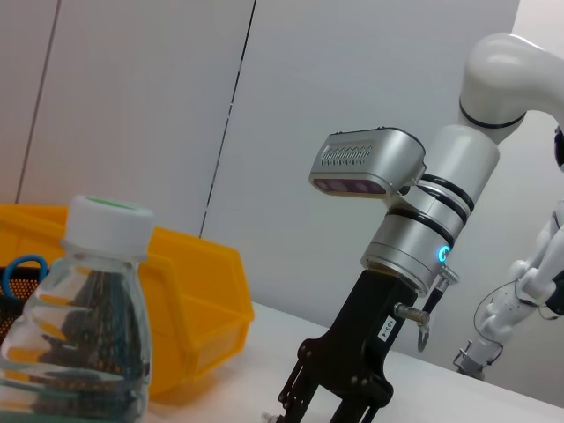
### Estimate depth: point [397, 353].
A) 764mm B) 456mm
A) 764mm

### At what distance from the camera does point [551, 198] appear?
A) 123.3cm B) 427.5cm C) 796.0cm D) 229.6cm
D) 229.6cm

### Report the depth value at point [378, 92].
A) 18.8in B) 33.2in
B) 33.2in

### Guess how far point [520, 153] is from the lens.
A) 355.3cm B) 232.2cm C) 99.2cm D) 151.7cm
B) 232.2cm

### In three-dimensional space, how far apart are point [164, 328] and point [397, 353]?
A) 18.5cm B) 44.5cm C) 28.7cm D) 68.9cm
B) 44.5cm

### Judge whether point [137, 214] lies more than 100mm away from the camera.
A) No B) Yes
B) Yes

